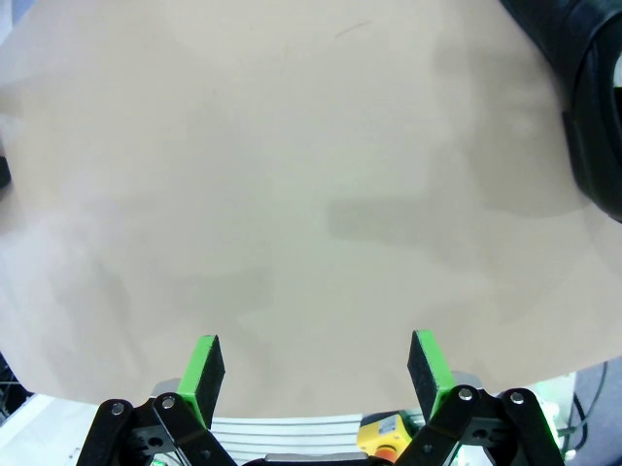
Query: Determine the distance from the spot at <390, 316> to the spot at <243, 289>. Use centimeters. Digits only.
Result: 13.3
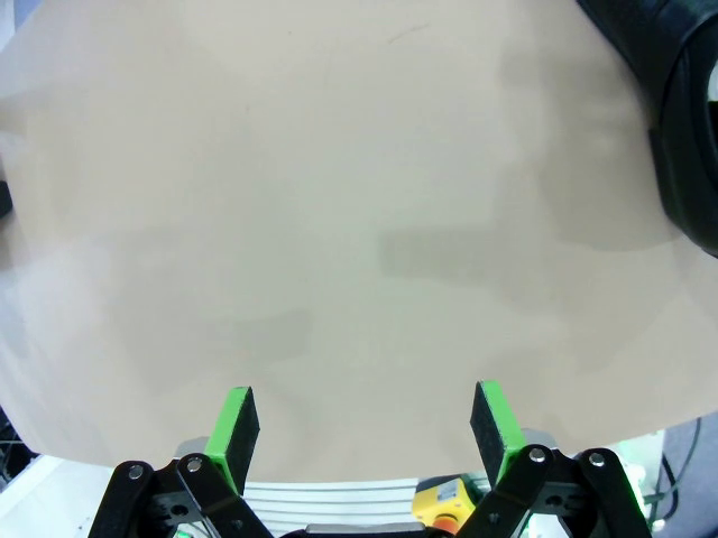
Query: Determine the distance from the spot at <149, 126> to the spot at <397, 309>. Use centimeters. Digits only.
Result: 24.3
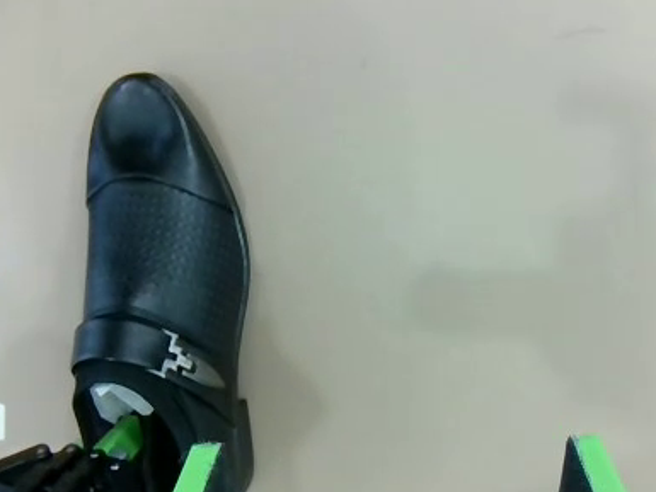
Query: Determine the distance from the spot at <385, 131> to the spot at <379, 58>. Use centimeters. Digits only.
Result: 4.1
